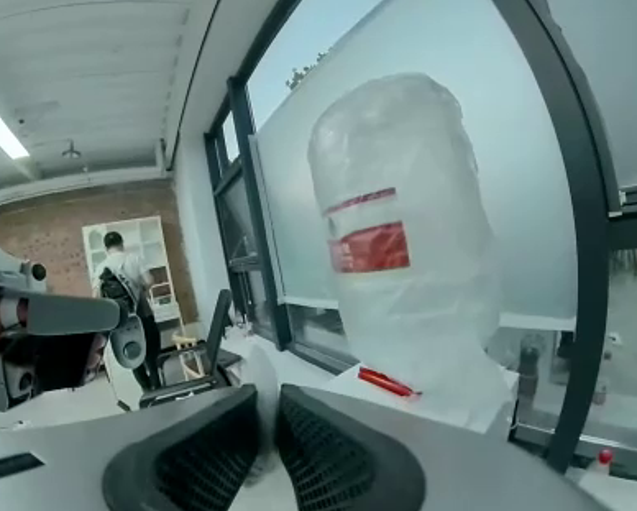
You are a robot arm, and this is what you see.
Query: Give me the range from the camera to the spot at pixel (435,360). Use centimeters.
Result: ~29.8 centimeters
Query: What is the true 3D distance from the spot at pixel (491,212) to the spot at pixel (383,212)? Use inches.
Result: ~22.3 inches
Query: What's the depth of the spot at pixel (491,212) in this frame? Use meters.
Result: ~0.674 meters
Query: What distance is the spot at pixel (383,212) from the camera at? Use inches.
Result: ~12.2 inches
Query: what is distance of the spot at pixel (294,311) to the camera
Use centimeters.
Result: ~184.6 centimeters
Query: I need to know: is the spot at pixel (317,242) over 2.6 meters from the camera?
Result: nope
